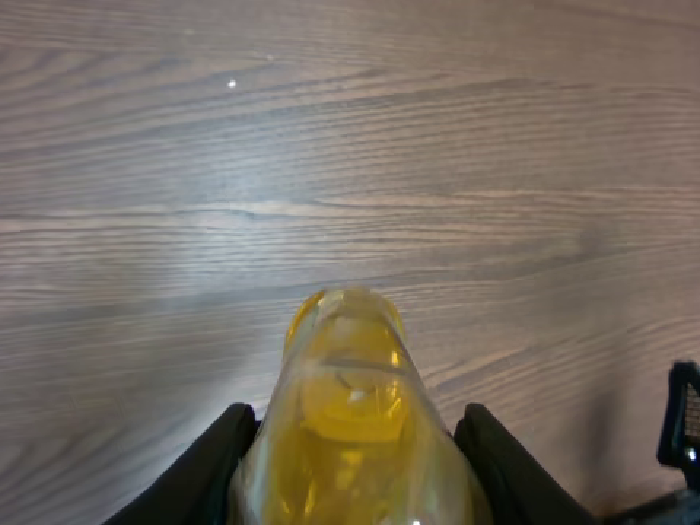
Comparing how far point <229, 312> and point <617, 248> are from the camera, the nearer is point <229, 312>.
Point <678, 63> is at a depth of 24 inches.
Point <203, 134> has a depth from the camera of 15 inches.
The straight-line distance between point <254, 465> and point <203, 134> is 14 inches.
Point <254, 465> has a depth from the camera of 3 inches.
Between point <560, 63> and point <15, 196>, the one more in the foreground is point <15, 196>.
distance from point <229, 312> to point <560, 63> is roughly 18 inches
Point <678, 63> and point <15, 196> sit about 29 inches from each other.
